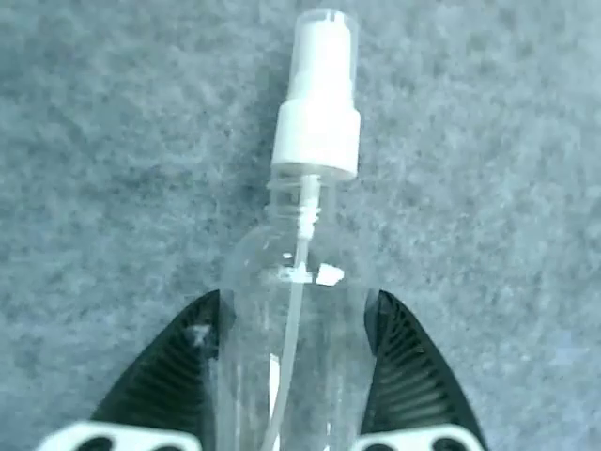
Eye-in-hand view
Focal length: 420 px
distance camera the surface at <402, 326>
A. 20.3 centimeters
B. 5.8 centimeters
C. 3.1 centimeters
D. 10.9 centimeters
D. 10.9 centimeters
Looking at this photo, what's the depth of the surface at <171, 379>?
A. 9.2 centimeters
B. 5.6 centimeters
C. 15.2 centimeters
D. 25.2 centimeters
A. 9.2 centimeters
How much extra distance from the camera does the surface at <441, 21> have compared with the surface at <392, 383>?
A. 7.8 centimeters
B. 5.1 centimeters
B. 5.1 centimeters
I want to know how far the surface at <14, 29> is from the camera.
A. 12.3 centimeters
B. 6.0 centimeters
A. 12.3 centimeters
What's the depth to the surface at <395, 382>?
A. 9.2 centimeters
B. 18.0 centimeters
A. 9.2 centimeters
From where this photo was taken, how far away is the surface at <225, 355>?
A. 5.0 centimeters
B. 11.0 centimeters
B. 11.0 centimeters
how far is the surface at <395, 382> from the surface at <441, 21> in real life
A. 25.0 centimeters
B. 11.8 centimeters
B. 11.8 centimeters
